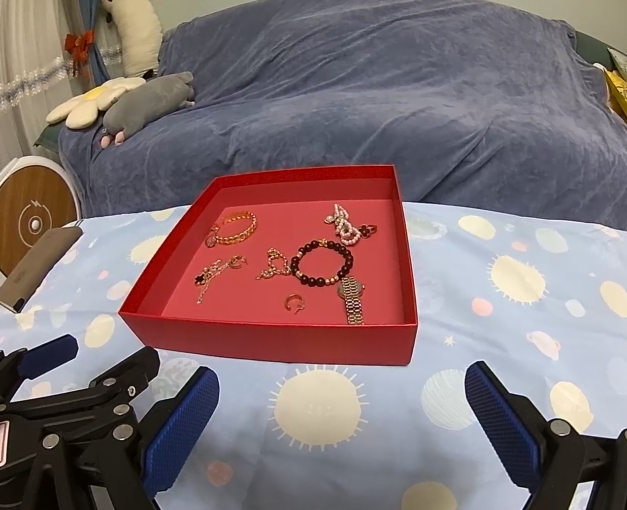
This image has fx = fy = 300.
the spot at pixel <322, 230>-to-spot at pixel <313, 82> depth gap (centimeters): 64.9
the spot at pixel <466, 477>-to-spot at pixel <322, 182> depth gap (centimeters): 24.7
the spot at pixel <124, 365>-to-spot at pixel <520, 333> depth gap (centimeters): 8.4
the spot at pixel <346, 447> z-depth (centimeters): 16.7
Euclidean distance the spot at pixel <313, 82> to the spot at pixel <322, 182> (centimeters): 82.7
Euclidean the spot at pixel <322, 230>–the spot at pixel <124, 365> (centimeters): 26.3
